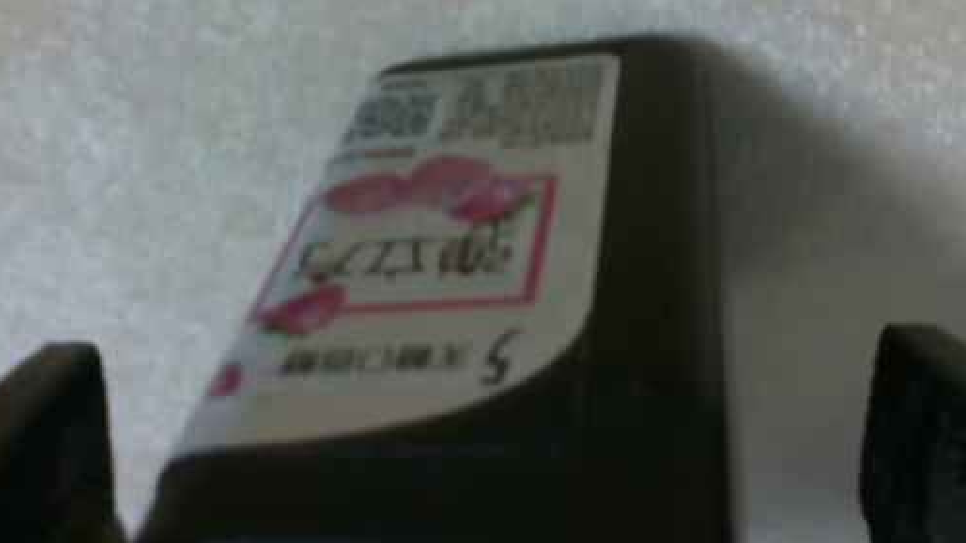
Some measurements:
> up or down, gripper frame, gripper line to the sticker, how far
up by 2.5cm
